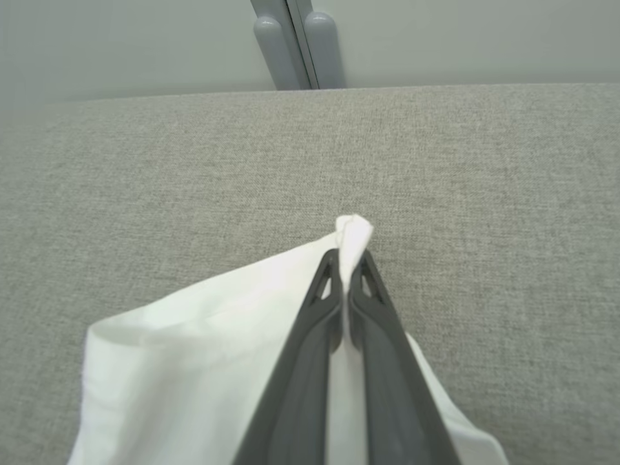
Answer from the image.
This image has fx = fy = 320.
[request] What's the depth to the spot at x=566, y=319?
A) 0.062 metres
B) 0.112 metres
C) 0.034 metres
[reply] B
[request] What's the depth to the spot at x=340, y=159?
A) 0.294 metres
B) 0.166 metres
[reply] B
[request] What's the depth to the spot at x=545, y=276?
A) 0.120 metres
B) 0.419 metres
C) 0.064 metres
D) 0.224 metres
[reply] A
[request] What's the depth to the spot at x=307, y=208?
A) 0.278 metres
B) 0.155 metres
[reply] B
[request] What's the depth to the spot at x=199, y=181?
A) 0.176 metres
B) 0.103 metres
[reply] A
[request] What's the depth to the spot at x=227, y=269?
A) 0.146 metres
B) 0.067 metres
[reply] A
